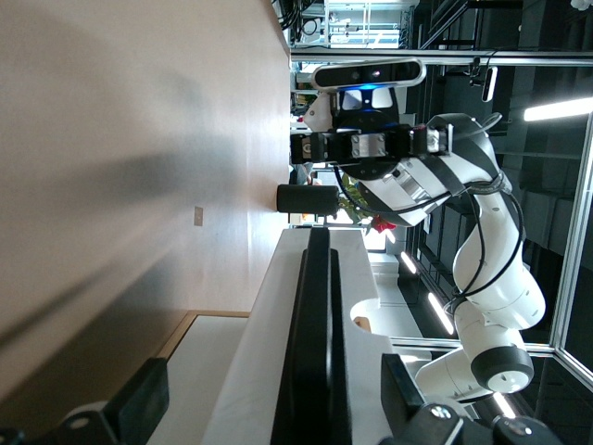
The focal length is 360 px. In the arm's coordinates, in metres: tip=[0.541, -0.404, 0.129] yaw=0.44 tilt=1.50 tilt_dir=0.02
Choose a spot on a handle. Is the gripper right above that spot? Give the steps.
Handle: pixel (315, 352)
Where the gripper would land: (276, 362)
Error right in the picture ~ -0.009 m (measured parallel to the ground, though from here the point appears right of the landing spot)
Error up in the picture ~ 0.016 m
Picture right, in the arm's axes = (cos(yaw), sin(yaw)) = (cos(0.44), sin(0.44)) = (0.905, 0.426)
Picture up, in the arm's axes = (-sin(yaw), cos(yaw)) = (-0.426, 0.905)
Move = error right * picture right + error up * picture up = -0.009 * (0.905, 0.426) + 0.016 * (-0.426, 0.905) = (-0.015, 0.011) m
New position = tip + move = (0.541, -0.404) + (-0.015, 0.011) = (0.526, -0.393) m
Distance to move = sqrt((-0.015)**2 + 0.011**2) = 0.019 m
Lined up (within 0.02 m)? 0.019 < 0.02, so yes
